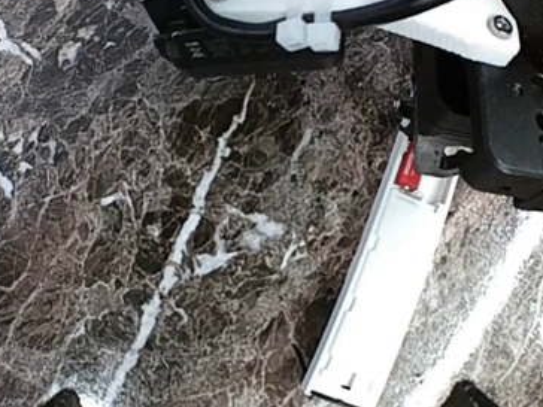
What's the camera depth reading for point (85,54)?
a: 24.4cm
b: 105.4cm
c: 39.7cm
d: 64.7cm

a

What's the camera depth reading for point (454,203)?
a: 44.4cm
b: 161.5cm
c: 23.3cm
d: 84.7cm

c

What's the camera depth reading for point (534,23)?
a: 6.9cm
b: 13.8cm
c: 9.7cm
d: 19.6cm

c

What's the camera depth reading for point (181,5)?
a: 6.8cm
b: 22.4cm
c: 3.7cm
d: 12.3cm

d

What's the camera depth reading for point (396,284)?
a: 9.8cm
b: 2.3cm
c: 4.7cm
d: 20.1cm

d

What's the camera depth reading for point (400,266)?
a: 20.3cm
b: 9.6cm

a

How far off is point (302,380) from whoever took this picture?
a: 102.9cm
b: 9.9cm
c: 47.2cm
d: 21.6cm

d

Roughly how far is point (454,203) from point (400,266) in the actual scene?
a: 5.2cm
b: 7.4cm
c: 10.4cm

a

